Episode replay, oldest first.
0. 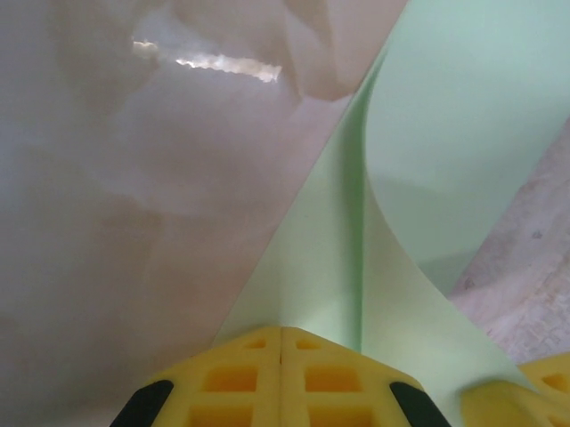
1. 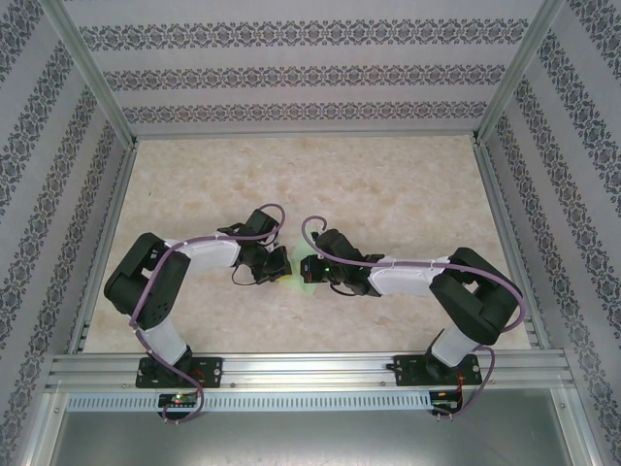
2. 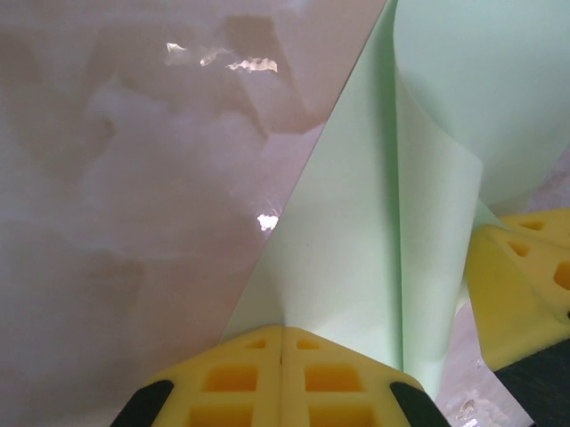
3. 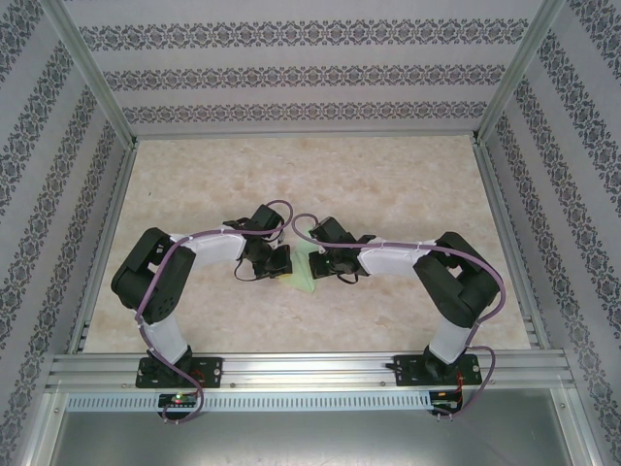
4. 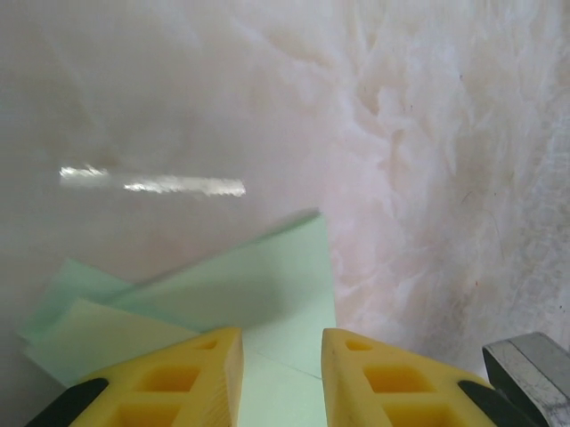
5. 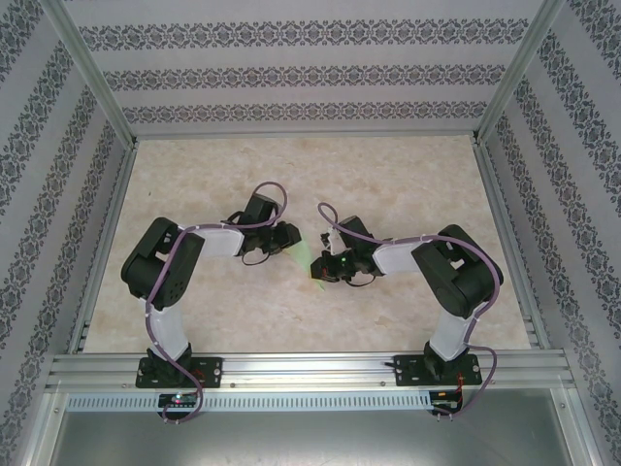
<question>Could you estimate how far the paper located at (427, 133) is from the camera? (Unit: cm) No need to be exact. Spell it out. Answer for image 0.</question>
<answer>Nine centimetres</answer>
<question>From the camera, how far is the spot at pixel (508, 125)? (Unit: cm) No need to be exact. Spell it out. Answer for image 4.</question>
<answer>Twenty centimetres</answer>
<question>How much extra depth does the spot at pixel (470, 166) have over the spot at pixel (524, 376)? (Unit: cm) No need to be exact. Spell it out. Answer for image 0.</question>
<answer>Four centimetres</answer>
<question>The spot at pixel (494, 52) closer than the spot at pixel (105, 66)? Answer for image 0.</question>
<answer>No</answer>
